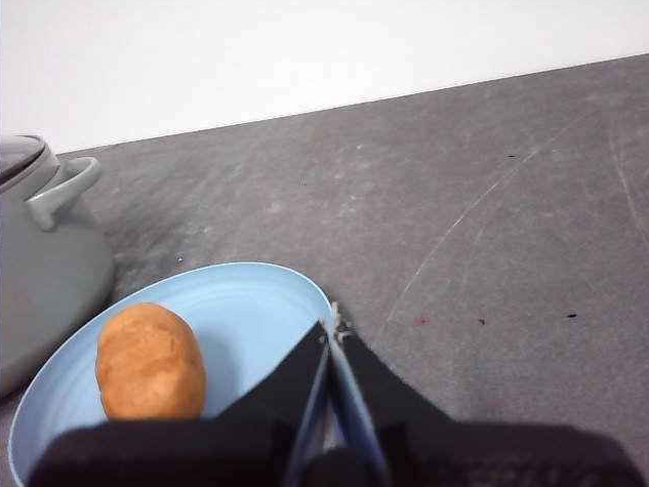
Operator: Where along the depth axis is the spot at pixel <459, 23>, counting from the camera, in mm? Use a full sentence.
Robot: From the lens, the spot at pixel <459, 23> is about 688mm away.
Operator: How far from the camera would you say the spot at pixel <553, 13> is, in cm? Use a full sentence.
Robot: The spot at pixel <553, 13> appears at a camera distance of 65.9cm.
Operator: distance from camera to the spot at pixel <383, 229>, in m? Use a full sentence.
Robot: Relative to the camera, the spot at pixel <383, 229> sits at a depth of 0.421m.
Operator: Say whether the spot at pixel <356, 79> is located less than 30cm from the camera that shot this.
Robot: No
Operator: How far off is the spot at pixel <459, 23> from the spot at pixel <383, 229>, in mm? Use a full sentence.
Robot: The vector from the spot at pixel <383, 229> to the spot at pixel <459, 23> has a length of 439mm.
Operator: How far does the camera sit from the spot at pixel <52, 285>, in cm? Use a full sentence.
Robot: In this image, the depth of the spot at pixel <52, 285> is roughly 33.2cm.
